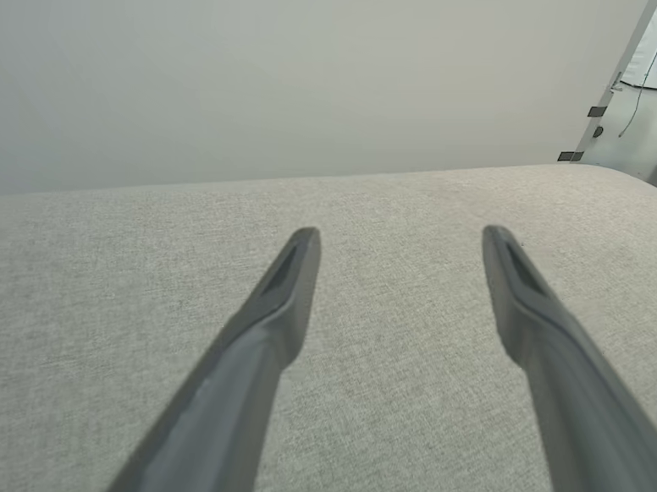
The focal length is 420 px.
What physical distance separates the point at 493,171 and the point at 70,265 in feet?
1.348

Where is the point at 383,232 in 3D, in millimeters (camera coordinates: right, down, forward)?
(41, -10, 301)

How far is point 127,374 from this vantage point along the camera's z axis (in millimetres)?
191

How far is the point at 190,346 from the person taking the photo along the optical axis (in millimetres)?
205

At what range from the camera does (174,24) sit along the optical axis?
44.7cm

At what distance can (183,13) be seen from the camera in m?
0.443

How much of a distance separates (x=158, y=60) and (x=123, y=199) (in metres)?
0.240

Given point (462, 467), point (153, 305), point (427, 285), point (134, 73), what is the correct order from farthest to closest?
point (134, 73)
point (427, 285)
point (153, 305)
point (462, 467)

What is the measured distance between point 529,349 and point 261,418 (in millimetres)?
49

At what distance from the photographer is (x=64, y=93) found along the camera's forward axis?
1.538 feet

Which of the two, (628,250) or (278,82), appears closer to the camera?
(628,250)

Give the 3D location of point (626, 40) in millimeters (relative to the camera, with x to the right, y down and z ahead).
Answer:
(499, -346, 600)

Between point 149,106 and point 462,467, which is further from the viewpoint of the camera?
point 149,106

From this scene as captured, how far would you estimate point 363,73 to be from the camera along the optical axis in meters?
0.532

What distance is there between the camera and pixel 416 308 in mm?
239

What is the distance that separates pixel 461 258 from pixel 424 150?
393 millimetres

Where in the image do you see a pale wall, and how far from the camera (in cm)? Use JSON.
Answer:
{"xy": [225, 30], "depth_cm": 46.3}

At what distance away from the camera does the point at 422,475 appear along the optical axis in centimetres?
16.7
